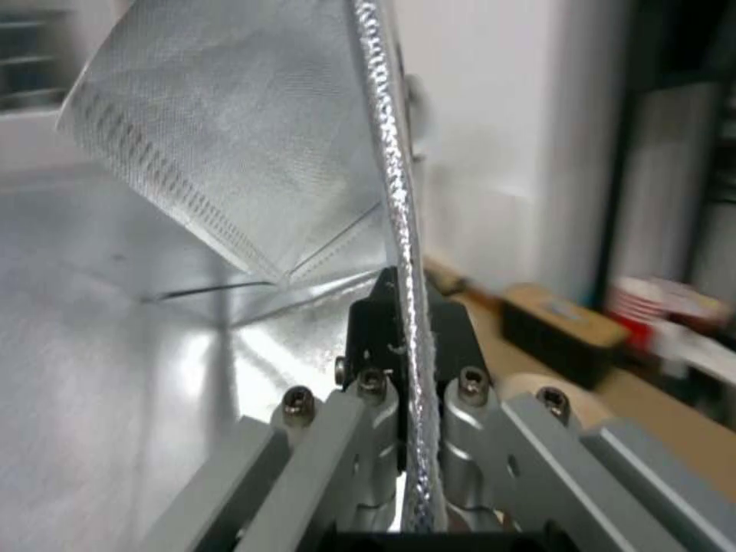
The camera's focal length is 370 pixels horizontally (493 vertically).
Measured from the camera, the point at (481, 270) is 0.952 metres away.
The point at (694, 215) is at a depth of 0.881 metres.
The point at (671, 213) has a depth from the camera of 0.894 metres.
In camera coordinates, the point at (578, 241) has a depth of 0.790 metres.
